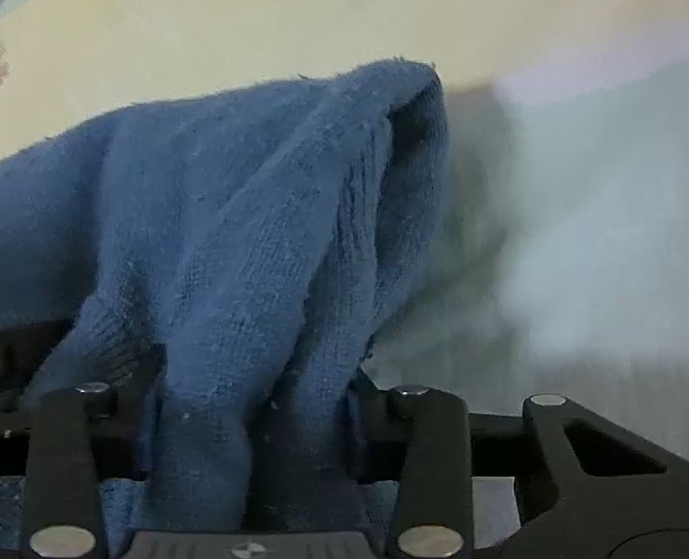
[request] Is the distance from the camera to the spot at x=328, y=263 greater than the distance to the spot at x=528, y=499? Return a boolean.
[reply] true
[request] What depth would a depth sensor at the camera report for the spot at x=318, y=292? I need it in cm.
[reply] 12.5 centimeters
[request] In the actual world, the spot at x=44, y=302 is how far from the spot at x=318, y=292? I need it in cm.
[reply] 8.4 centimeters
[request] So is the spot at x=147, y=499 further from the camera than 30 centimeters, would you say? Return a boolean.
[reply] false
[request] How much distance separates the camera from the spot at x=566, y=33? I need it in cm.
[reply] 21.9 centimeters
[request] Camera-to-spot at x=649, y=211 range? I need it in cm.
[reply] 17.4 centimeters
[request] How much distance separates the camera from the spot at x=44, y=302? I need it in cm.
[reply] 15.9 centimeters
